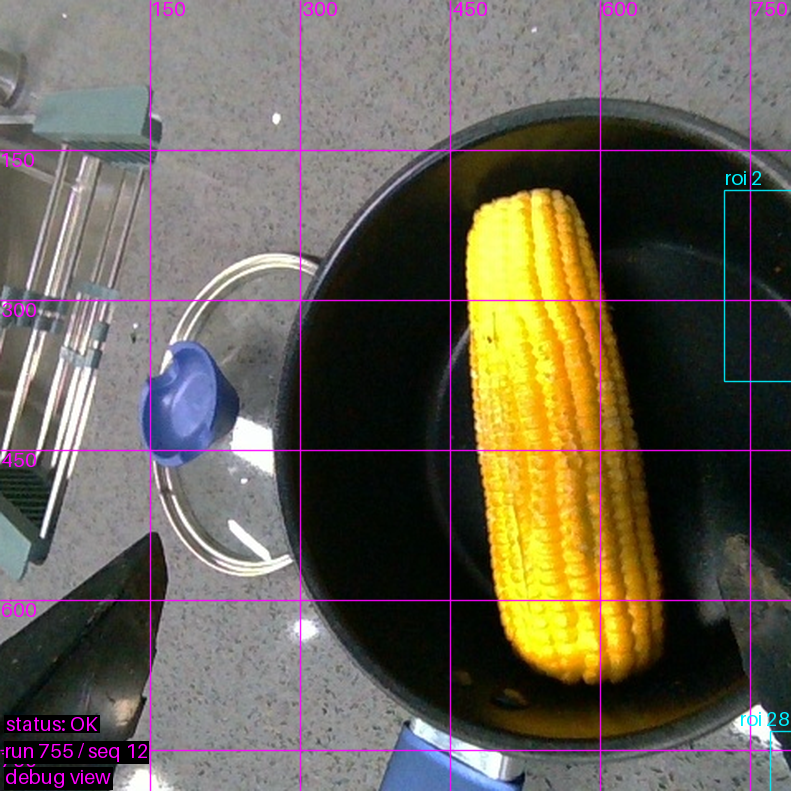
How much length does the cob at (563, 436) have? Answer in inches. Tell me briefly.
About 5.9 inches, I think.
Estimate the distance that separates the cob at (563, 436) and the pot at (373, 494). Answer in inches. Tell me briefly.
About 3.3 inches, straight-line.
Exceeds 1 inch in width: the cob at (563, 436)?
Yes.
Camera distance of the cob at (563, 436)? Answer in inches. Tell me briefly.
7.7 inches, roughly.
